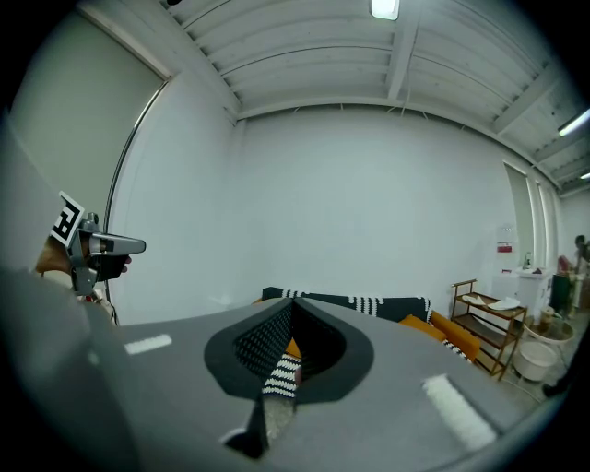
Question: So how far is the spot at <184, 204> from the spot at <359, 141> (meters)? Return JSON.
Answer: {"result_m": 1.81}

Question: Find the sofa and give the pixel. Return JSON.
Answer: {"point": [369, 303]}

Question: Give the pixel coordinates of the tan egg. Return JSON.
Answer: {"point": null}

Question: Tell me the distance from the viewpoint to the spot at <322, 275>. Use meters. Return JSON.
Answer: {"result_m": 1.21}

